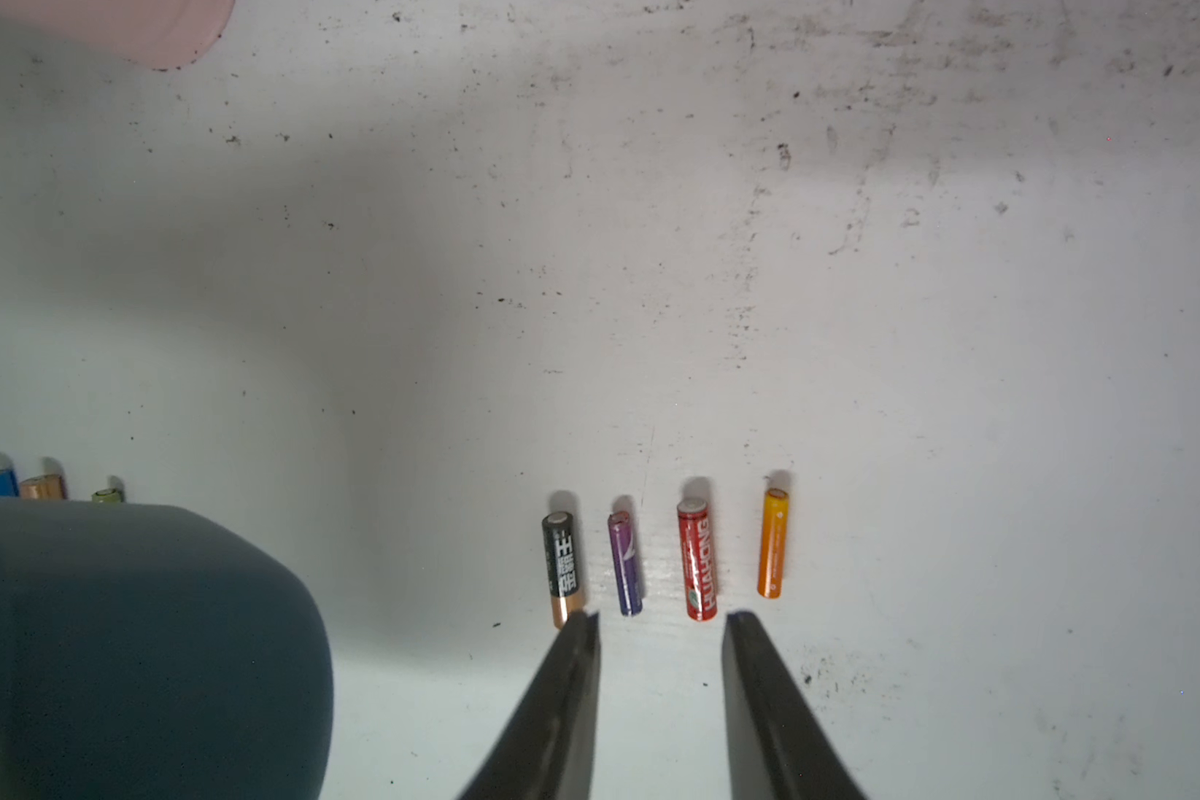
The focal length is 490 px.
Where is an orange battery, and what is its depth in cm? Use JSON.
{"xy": [776, 500], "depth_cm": 20.3}
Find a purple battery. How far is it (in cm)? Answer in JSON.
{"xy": [621, 521], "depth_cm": 21.6}
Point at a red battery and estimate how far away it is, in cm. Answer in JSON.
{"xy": [694, 521], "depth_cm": 20.6}
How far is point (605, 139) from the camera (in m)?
0.197
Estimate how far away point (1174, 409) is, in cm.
18.1
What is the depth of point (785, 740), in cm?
6.3
